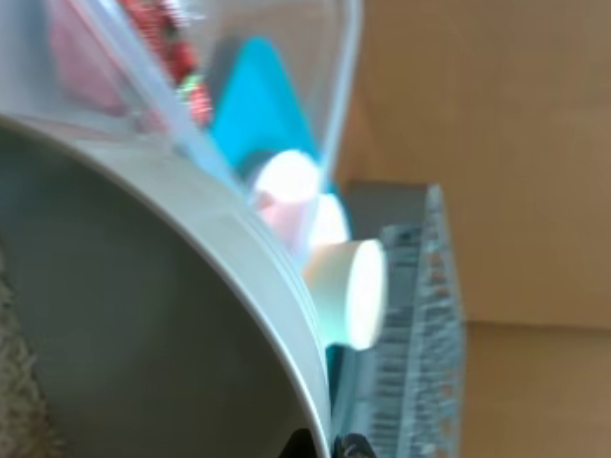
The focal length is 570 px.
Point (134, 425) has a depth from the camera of 145 mm.
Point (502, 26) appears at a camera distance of 611 mm.
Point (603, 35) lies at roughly 590 mm from the camera.
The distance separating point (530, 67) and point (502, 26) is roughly 65 mm.
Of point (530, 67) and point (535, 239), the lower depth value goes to point (530, 67).
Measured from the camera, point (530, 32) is 607 mm away.
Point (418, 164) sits 839 mm from the camera.
